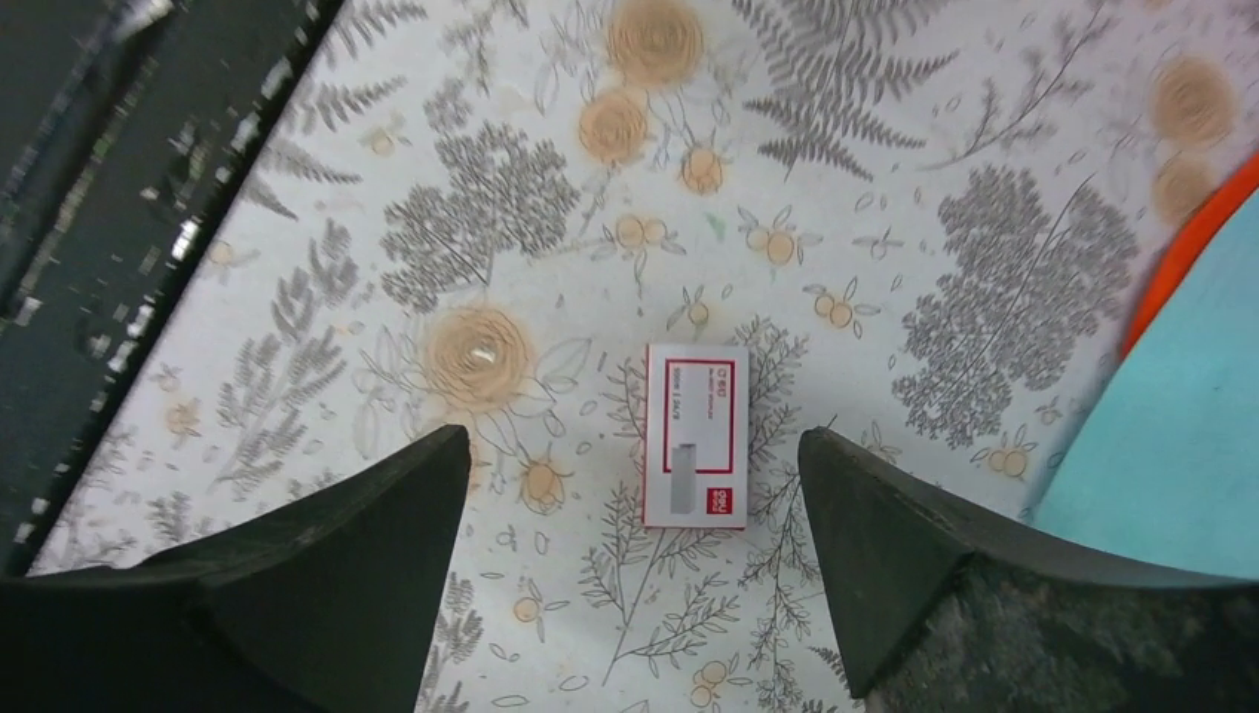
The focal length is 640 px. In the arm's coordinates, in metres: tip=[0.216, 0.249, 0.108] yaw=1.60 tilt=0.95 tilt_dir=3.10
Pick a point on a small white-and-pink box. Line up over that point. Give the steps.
Small white-and-pink box: pixel (695, 435)
Going straight down, the gripper lands at: (610, 430)
Gap right in the image: about 0.031 m
Gap up in the image: about -0.002 m
Image right, in the arm's axes = (cos(yaw), sin(yaw)) = (cos(1.60), sin(1.60)) = (-0.029, 1.000)
Image up, in the arm's axes = (-sin(yaw), cos(yaw)) = (-1.000, -0.029)
Move = gap right * image right + gap up * image up = 0.031 * (-0.029, 1.000) + (-0.002) * (-1.000, -0.029) = (0.001, 0.031) m
Target = tip + move = (0.216, 0.249) + (0.001, 0.031) = (0.217, 0.280) m
Length of the move = sqrt(0.001^2 + 0.031^2) = 0.031 m
Lined up to begin with (within 0.02 m)? 0.031 >= 0.02, so no
